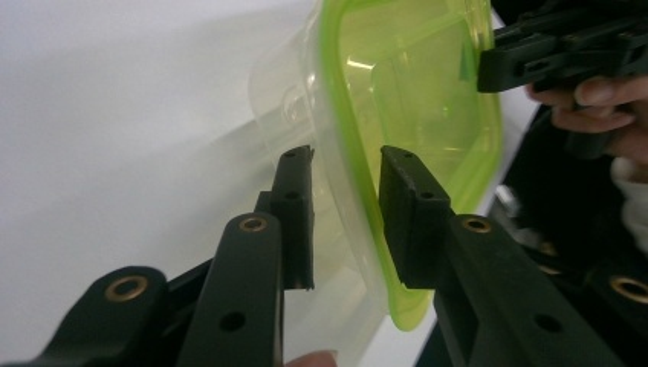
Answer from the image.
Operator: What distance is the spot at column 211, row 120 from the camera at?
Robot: around 142 millimetres
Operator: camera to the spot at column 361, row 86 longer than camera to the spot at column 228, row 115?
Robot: yes
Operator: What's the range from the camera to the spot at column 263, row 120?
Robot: around 146 millimetres
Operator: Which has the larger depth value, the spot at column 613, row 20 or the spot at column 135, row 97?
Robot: the spot at column 613, row 20
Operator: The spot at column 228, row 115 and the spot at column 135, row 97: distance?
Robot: around 37 millimetres
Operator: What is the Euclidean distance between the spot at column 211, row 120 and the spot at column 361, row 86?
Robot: around 80 millimetres
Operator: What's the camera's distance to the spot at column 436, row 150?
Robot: around 204 millimetres
